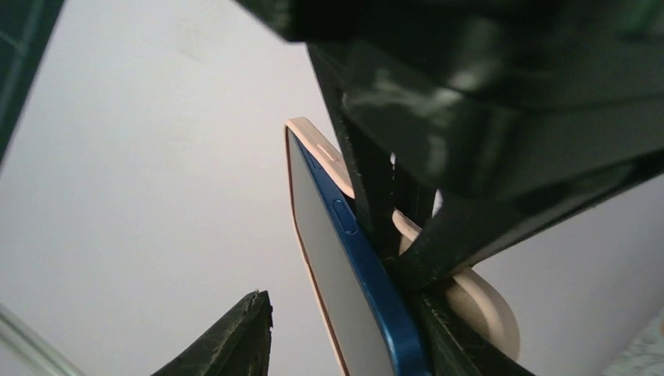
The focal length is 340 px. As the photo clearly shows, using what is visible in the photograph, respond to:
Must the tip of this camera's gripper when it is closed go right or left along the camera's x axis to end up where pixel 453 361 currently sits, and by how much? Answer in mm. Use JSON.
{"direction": "right", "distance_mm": 20}

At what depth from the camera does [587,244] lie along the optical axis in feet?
1.32

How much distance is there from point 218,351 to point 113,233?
1.971ft

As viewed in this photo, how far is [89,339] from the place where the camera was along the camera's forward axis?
58.6 centimetres

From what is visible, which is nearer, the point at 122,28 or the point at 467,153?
the point at 467,153

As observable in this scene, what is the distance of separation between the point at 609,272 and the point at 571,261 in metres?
0.04

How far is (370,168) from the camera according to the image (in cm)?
9.2

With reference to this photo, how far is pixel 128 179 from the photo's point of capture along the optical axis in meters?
0.54

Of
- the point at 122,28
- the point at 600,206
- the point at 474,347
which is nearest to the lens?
the point at 474,347

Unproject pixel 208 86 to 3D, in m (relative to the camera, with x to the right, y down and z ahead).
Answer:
(-0.183, -0.148, 0.496)

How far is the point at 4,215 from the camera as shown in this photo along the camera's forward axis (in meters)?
0.60

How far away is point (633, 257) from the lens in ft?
1.29

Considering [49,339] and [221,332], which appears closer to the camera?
[221,332]

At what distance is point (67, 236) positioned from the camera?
573 millimetres

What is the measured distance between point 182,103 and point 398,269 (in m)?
0.50

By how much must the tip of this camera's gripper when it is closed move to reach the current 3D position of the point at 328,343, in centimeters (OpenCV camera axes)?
(-0.9, 19.1, 39.3)

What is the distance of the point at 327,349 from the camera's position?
1.605 feet

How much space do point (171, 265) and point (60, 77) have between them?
35.4 centimetres

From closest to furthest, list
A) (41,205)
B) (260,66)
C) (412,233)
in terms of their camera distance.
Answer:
(412,233) → (260,66) → (41,205)

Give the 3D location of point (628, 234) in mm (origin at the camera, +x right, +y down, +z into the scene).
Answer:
(346, 56, 393)

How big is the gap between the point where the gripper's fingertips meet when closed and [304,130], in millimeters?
81

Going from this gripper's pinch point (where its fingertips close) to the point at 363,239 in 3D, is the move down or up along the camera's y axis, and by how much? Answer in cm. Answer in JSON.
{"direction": "up", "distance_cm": 1.9}

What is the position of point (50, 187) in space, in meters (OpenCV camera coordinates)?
(-0.482, 0.001, 0.571)

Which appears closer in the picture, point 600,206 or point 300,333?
point 600,206

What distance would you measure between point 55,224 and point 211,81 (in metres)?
0.38

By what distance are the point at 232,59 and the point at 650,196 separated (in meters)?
0.55

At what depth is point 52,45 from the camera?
1.783 feet
